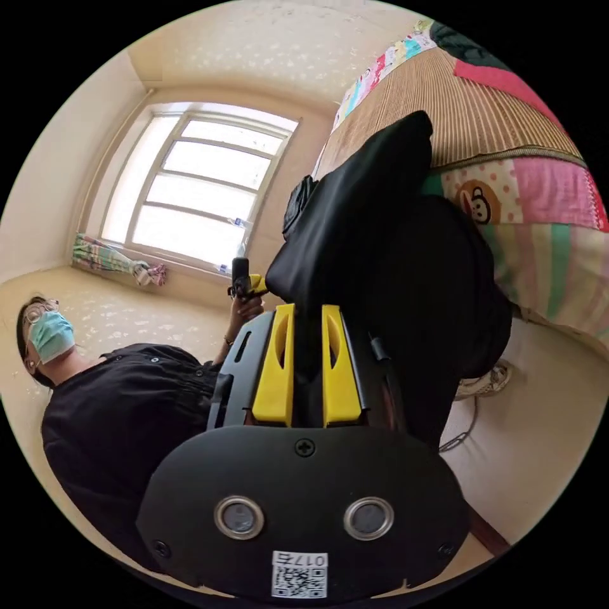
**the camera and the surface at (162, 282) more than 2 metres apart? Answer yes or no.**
No.

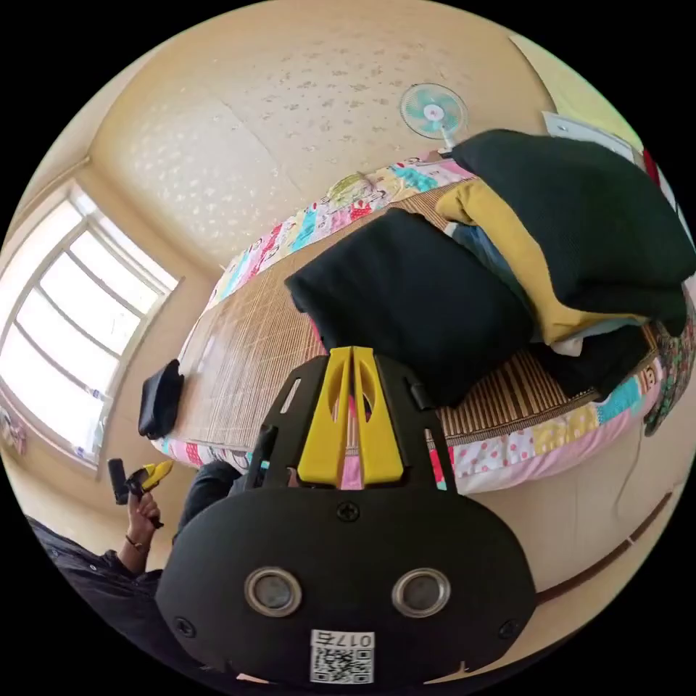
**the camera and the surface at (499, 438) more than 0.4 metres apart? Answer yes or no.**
No.

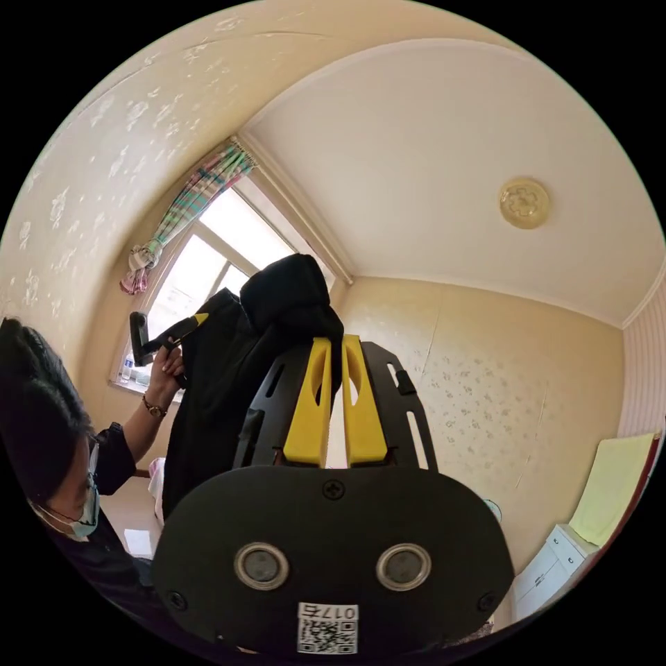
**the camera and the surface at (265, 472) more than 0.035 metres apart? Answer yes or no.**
Yes.

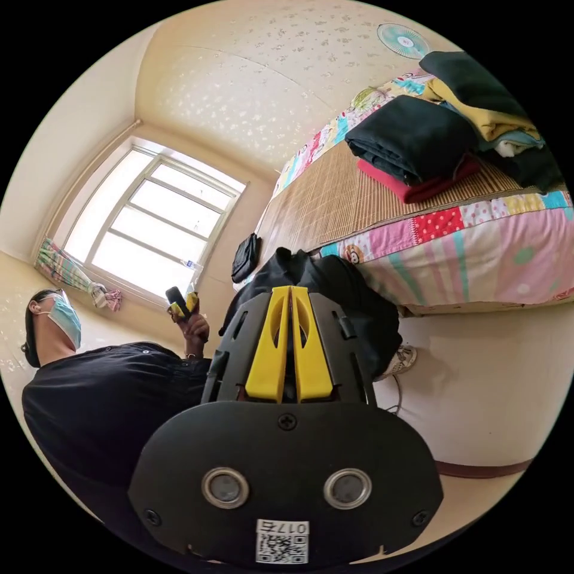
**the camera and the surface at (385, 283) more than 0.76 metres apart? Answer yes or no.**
No.

